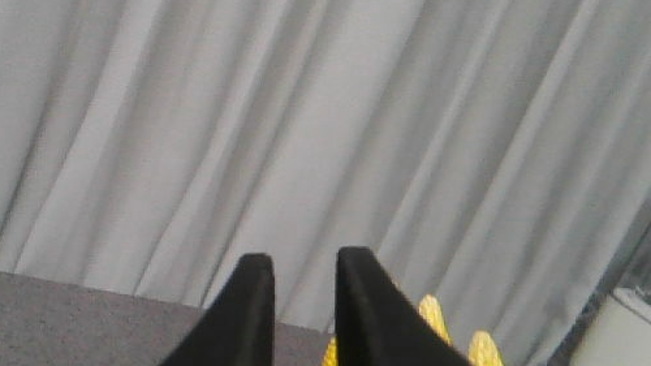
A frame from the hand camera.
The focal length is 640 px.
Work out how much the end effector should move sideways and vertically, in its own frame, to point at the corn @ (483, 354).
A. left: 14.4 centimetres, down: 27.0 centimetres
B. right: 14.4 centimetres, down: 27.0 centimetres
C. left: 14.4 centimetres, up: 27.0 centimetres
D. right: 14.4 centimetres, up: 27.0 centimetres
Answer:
B
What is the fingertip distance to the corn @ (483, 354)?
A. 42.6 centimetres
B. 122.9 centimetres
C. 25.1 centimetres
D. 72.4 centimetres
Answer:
A
